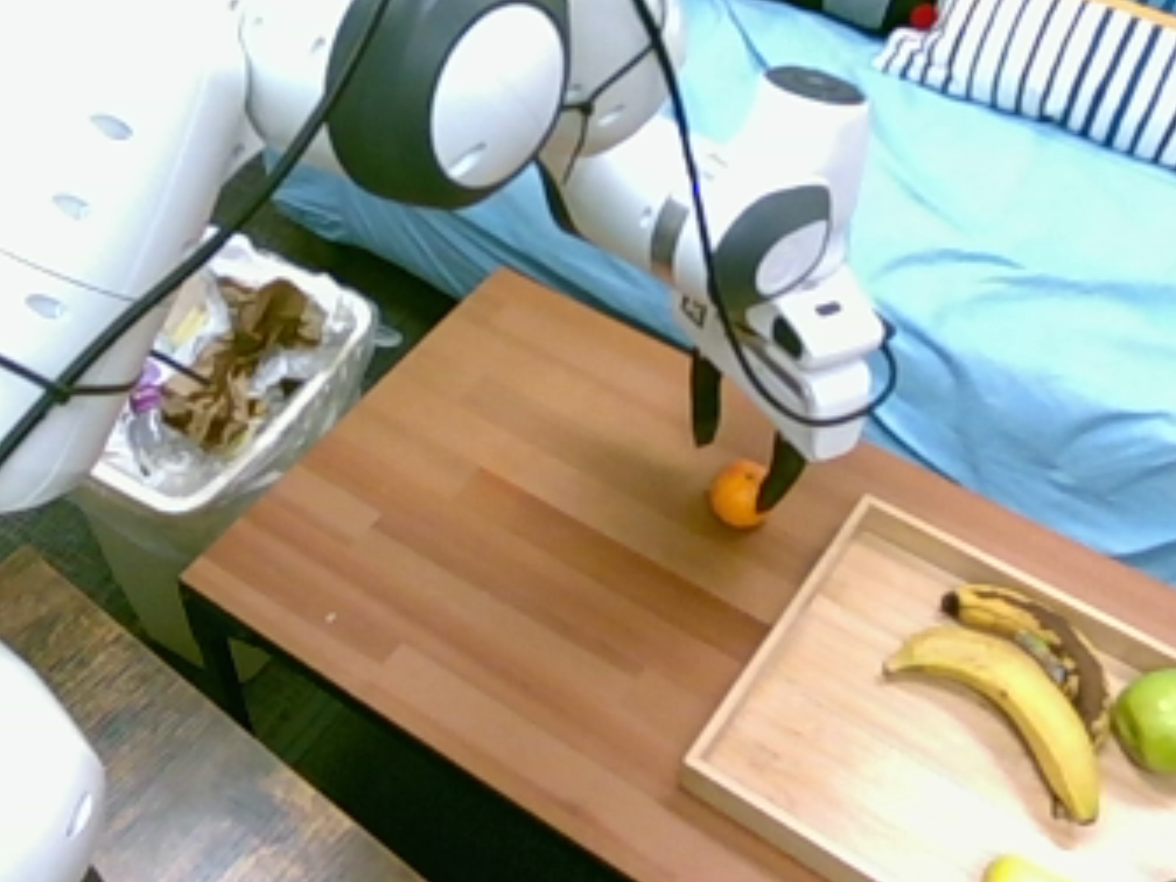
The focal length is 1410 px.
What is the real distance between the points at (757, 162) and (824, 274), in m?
0.13
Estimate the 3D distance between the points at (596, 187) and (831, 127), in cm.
15.2
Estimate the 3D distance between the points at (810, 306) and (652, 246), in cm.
14.2
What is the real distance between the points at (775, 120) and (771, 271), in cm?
9.7
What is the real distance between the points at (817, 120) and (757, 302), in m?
0.12
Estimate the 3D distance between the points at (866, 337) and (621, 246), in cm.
18.7
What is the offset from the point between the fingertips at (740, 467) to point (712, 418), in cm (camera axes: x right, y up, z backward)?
-2.0, 3.9, -1.3
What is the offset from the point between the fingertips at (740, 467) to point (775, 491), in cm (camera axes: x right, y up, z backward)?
1.8, -1.6, 4.8
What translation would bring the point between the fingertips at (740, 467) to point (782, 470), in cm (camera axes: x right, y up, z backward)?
1.9, 0.2, 6.9
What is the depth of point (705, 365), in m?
1.12
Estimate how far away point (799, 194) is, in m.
0.88
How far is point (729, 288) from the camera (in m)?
0.87
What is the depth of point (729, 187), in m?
0.87
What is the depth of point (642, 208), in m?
0.89
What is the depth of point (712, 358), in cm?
110.8
